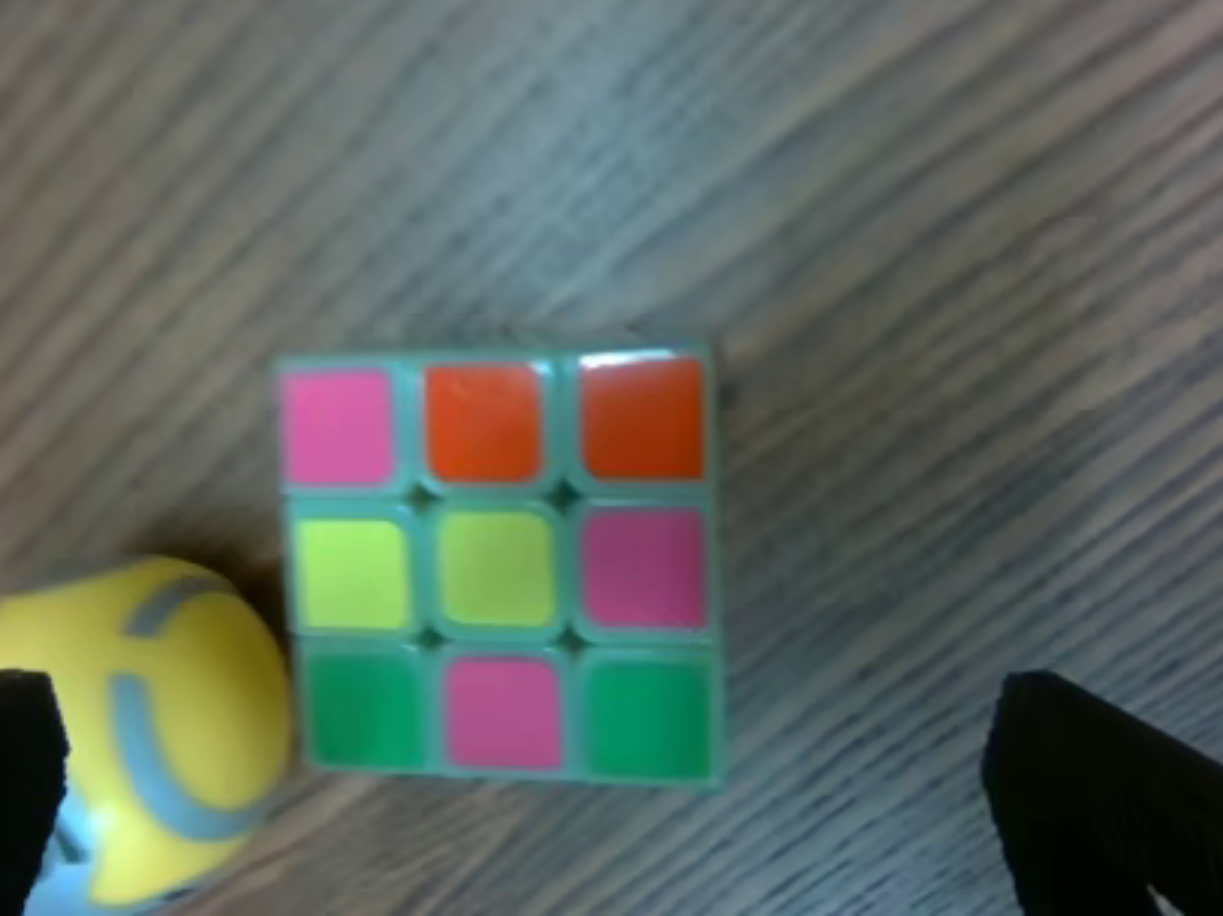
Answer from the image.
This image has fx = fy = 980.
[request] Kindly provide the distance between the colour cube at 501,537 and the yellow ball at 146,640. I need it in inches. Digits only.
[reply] 2.6
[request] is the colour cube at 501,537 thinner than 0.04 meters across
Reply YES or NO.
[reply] NO
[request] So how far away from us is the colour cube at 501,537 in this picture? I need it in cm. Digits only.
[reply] 12.3
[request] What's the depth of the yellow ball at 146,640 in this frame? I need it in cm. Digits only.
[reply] 15.1
